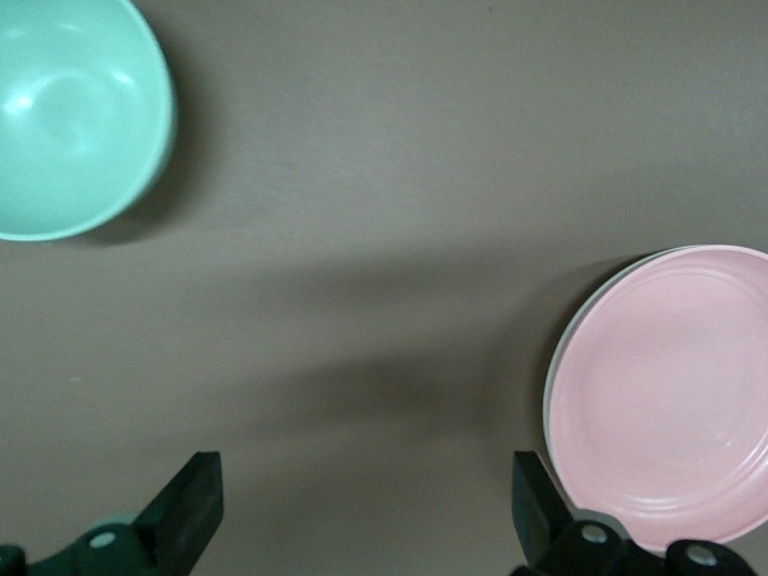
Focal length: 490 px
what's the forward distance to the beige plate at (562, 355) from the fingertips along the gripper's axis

The forward distance from the fingertips along the approach axis to the beige plate at (562, 355) is 5 inches.

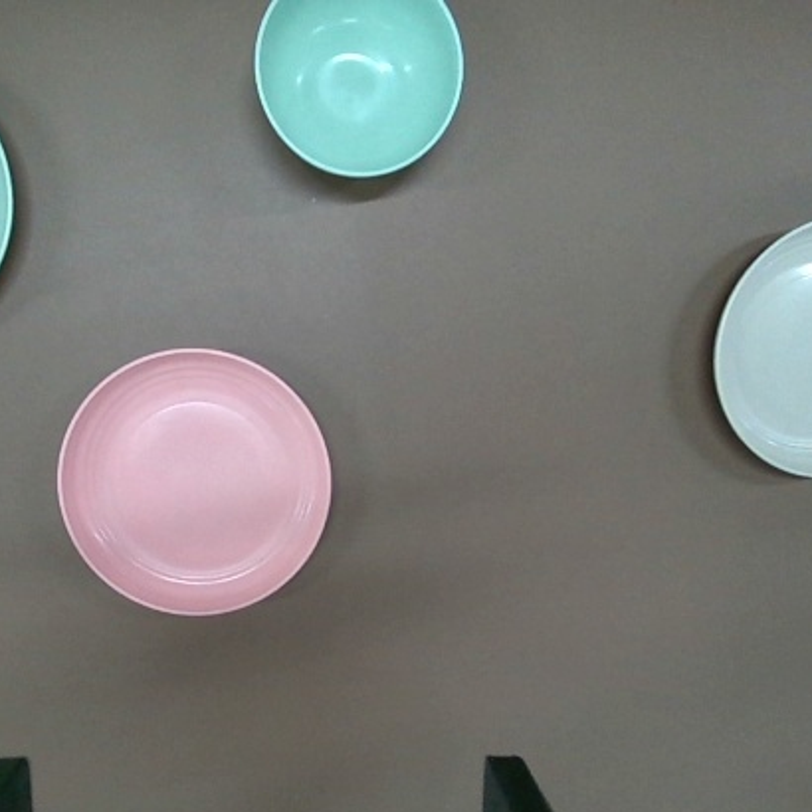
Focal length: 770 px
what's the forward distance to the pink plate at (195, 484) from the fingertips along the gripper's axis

The forward distance from the fingertips along the approach axis to the pink plate at (195, 484) is 17 inches.

